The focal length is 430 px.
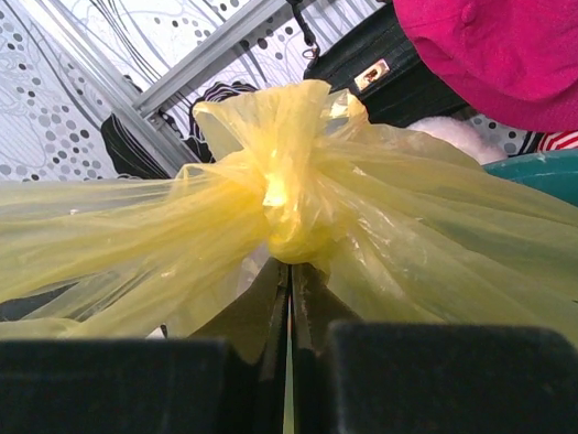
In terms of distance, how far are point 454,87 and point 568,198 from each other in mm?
260

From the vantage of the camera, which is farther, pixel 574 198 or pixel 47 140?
pixel 47 140

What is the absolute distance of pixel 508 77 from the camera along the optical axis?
362mm

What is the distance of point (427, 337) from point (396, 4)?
38.8cm

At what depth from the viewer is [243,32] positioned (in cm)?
56.2

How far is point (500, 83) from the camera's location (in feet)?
1.182

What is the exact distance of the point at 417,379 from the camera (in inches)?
1.26

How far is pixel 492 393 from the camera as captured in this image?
0.031 meters

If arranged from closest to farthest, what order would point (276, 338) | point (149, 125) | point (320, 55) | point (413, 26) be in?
point (276, 338) → point (413, 26) → point (320, 55) → point (149, 125)

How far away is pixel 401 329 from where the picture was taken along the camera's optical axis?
0.035m

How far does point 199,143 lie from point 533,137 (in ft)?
1.719

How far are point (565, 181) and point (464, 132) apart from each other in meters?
0.273

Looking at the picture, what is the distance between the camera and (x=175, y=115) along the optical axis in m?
0.738

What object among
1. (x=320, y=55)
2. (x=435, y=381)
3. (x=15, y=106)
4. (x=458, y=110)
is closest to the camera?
(x=435, y=381)

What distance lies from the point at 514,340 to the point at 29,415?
3.7cm

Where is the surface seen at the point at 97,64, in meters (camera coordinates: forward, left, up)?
(0.705, 0.321, 0.255)

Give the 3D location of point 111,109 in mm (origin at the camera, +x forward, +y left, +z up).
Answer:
(739, 309, 187)

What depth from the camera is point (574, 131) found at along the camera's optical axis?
0.441m

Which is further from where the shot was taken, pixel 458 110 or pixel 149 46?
pixel 149 46

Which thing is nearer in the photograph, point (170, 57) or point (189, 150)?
point (170, 57)

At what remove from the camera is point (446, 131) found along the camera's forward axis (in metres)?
0.458

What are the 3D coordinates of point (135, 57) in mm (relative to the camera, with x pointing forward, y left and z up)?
(684, 248, 258)

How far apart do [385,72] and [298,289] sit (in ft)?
1.369
